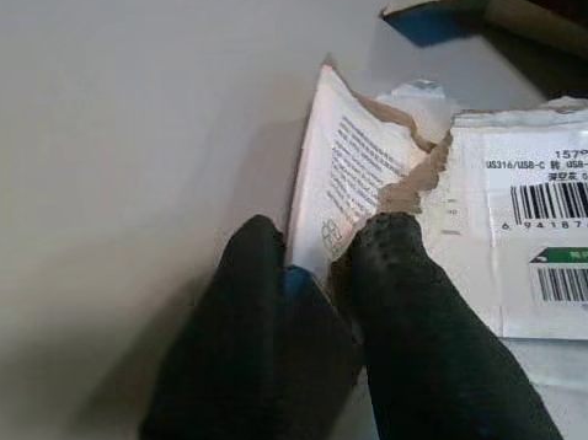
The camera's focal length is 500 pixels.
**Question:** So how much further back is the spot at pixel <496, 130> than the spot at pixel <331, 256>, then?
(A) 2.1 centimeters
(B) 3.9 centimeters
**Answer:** B

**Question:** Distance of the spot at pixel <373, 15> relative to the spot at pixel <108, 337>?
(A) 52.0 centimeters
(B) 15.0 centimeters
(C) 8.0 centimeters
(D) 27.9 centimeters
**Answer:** B

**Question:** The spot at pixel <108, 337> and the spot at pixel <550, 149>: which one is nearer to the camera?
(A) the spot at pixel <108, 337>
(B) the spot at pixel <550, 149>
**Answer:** A

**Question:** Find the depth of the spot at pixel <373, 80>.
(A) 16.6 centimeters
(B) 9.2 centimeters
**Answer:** A

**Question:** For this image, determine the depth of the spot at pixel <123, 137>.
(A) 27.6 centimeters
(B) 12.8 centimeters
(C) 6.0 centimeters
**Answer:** B

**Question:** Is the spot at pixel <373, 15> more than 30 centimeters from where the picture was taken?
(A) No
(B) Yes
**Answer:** A

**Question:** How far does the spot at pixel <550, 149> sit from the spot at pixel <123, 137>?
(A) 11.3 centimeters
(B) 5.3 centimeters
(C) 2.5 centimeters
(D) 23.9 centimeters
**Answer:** A

